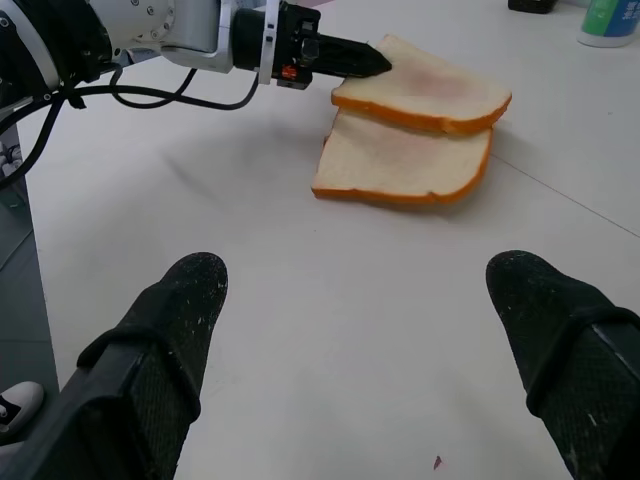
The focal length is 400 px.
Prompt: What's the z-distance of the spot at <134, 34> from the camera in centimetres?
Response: 29.2 cm

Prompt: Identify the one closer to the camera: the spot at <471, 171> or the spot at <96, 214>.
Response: The spot at <471, 171>

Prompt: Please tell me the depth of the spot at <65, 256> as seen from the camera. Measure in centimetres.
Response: 32.7 cm

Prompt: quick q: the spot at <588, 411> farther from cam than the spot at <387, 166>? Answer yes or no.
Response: No

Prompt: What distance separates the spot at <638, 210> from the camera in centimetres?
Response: 30.1 cm

